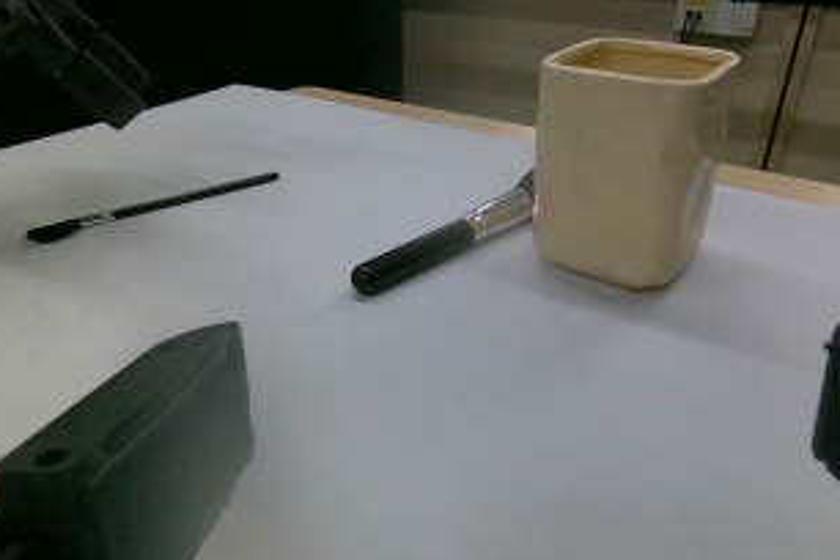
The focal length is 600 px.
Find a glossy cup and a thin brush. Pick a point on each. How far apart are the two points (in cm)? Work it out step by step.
Glossy cup: at (630, 160), depth ≈ 27.4 cm
Thin brush: at (152, 207), depth ≈ 40.8 cm
Difference in the image plane ≈ 29.3 cm
Depth difference = 40.8 - 27.4 = 13.4 cm
Distance = sqrt(difference in the image plane^2 + depth difference^2) = sqrt(29.3^2 + 13.4^2) = 32.2 cm
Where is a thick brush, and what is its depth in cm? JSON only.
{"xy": [446, 242], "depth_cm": 33.9}
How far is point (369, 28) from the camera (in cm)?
132.5
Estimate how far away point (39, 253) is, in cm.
35.8
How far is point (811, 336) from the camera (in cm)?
28.2
